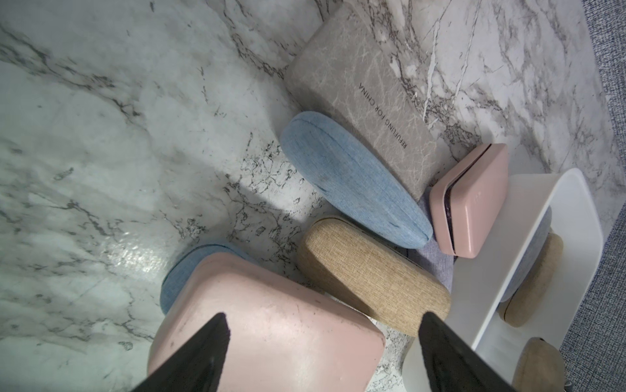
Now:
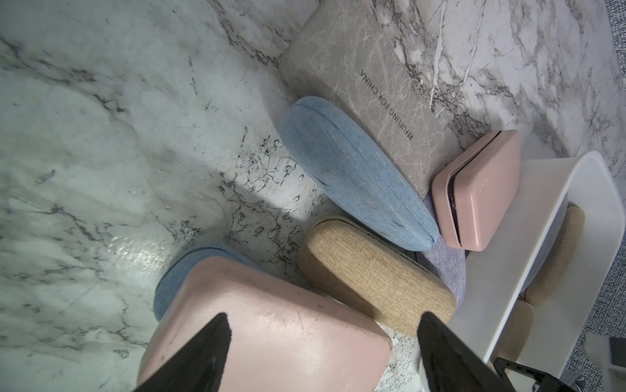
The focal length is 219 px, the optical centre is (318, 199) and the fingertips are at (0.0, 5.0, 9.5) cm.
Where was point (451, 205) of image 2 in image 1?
[446, 214]
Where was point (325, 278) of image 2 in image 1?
[323, 274]
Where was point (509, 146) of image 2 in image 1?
[499, 160]
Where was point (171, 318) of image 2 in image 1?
[180, 307]
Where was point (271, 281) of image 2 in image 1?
[272, 277]
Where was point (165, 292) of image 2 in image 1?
[172, 286]
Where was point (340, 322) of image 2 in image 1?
[337, 317]
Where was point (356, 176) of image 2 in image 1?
[353, 182]
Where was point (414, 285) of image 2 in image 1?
[409, 279]
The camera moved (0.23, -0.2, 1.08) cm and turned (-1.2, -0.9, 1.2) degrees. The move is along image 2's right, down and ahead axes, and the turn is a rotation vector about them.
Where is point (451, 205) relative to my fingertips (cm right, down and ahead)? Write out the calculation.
In image 1: (446, 214)
Lens distortion: small
Without the rotation = (446, 214) rotated by (1.2, 0.9, -1.2) degrees = (451, 207)
Parallax in y = 207 − 205 = 2 px, too small to triangulate
Depth by eye ≈ 18.6 cm
Right of the camera = (x − centre x) × depth ÷ focal length = (451 − 318) × 18.6 ÷ 219 = 11.3 cm
Down from the camera = (y − centre y) × depth ÷ focal length = (205 − 199) × 18.6 ÷ 219 = 0.5 cm
Offset = (right, down, depth) − fingertips = (11.3, 0.5, 18.6) − (0.0, 5.0, 9.5) = (11.3, -4.5, 9.1) cm
If I closed now, would that point be between the fingertips? no
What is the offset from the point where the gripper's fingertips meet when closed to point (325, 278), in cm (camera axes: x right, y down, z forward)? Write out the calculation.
In image 1: (323, 274)
Lens distortion: small
Without the rotation = (323, 274) rotated by (1.2, 0.9, -1.2) degrees = (328, 269)
Parallax in y = 269 − 278 = -9 px, too small to triangulate
Depth by eye ≈ 17.9 cm
Right of the camera ≈ 0.6 cm
Down from the camera ≈ 6.1 cm
Offset = (right, down, depth) − fingertips = (0.6, 6.1, 17.9) − (0.0, 5.0, 9.5) = (0.6, 1.1, 8.4) cm
If I closed now, would that point be between the fingertips? no
